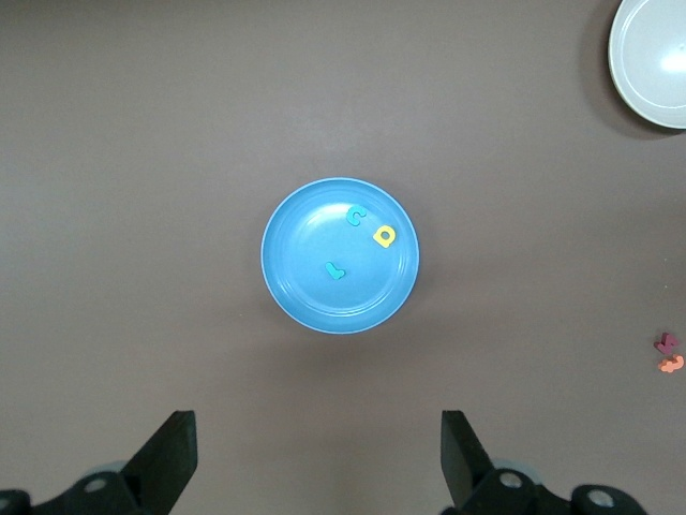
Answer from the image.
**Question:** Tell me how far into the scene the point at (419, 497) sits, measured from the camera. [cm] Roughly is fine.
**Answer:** Maybe 60 cm.

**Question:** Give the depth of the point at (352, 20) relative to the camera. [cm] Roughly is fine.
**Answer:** The depth is 50 cm.

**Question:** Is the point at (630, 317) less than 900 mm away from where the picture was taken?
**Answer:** Yes.

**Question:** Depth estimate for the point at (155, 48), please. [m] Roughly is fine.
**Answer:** It's 0.51 m away.

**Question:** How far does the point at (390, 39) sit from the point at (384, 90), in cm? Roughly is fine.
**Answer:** Roughly 6 cm.

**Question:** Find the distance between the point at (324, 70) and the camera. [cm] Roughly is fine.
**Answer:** The camera is 51 cm from the point at (324, 70).

